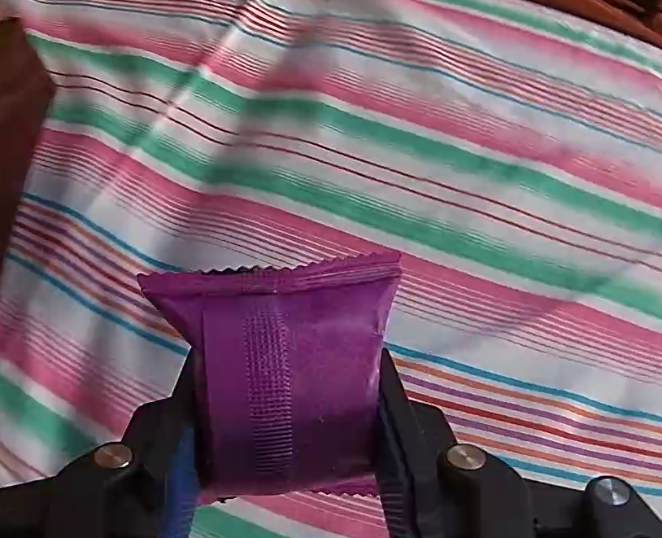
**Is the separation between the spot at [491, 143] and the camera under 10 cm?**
No.

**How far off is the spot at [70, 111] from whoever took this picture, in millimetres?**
231 mm.

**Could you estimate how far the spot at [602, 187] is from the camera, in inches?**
8.6 in.

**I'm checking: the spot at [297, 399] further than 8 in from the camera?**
No.

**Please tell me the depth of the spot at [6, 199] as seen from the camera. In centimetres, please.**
19.7 cm.

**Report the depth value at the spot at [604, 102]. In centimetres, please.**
24.5 cm.

